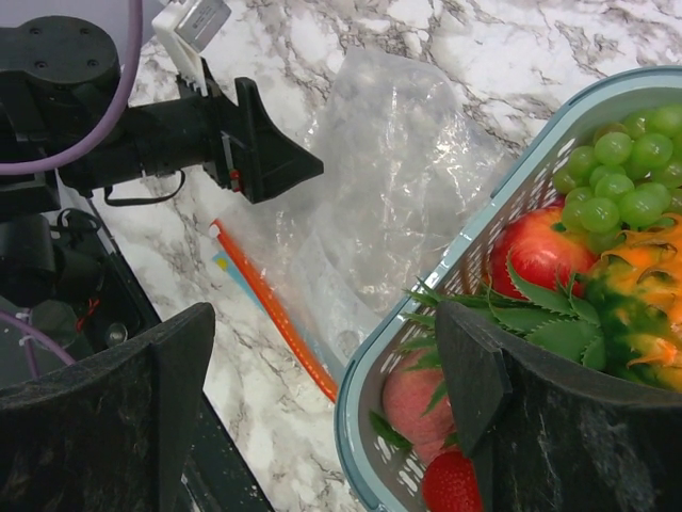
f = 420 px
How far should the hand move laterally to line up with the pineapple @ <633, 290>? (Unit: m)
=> Right 0.127 m
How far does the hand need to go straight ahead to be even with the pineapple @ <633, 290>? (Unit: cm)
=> About 1.6 cm
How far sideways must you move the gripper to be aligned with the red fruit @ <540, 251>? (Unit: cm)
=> Right 12.6 cm
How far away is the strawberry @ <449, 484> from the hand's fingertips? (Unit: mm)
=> About 128 mm
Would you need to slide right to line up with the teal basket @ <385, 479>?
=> Yes
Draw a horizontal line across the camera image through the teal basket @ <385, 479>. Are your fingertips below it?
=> No
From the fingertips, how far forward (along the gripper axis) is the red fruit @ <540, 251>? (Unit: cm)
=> About 7.9 cm
